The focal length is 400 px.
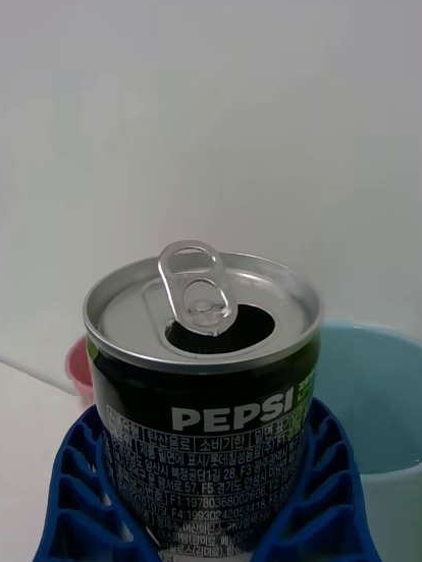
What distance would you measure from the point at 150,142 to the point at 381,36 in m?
0.220

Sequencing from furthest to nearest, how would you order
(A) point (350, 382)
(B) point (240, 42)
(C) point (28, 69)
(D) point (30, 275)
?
(D) point (30, 275), (C) point (28, 69), (A) point (350, 382), (B) point (240, 42)

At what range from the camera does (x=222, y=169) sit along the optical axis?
1.177 ft

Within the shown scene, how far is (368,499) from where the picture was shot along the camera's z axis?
20.5cm

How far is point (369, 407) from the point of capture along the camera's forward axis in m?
0.343

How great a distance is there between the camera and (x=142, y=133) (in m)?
0.394

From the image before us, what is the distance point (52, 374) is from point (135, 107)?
1.704 feet

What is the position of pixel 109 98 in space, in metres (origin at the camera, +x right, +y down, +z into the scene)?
(-0.104, -0.188, 0.401)

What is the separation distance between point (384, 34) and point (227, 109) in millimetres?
128

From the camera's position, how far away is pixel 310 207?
0.327 m

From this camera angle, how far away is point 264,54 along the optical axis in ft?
0.989

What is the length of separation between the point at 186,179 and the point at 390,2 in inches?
8.27

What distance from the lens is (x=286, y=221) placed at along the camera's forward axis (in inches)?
13.50

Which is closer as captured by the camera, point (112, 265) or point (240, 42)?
point (240, 42)

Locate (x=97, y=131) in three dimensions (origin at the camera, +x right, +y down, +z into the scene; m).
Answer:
(-0.124, -0.163, 0.428)

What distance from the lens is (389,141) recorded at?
0.276 metres

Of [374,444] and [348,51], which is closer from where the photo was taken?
[348,51]

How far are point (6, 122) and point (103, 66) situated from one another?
20.6 centimetres

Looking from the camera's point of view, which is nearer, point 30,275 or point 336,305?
point 336,305

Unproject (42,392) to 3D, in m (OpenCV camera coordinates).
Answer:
(-0.308, 0.204, 0.729)

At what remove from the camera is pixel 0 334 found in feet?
2.592

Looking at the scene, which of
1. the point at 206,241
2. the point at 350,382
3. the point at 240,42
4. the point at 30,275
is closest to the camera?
the point at 240,42

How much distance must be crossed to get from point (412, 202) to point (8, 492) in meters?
0.574
